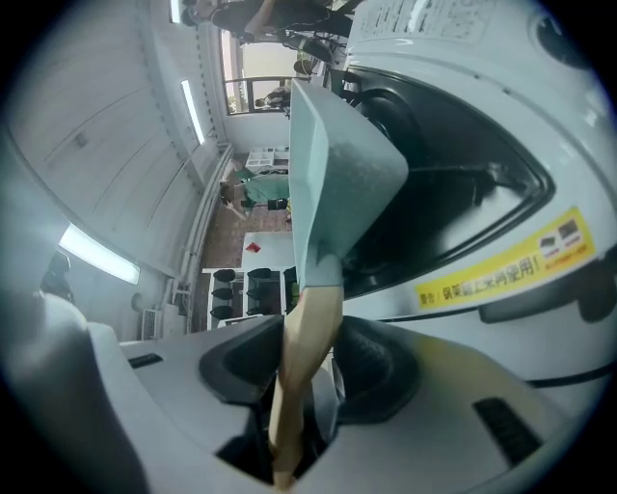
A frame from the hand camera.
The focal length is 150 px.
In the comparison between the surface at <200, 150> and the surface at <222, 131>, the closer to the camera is the surface at <200, 150>.
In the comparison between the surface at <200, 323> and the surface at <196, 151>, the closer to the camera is the surface at <200, 323>.
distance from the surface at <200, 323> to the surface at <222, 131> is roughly 433 cm
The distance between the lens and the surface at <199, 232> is 214 cm.
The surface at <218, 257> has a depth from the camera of 228 cm.
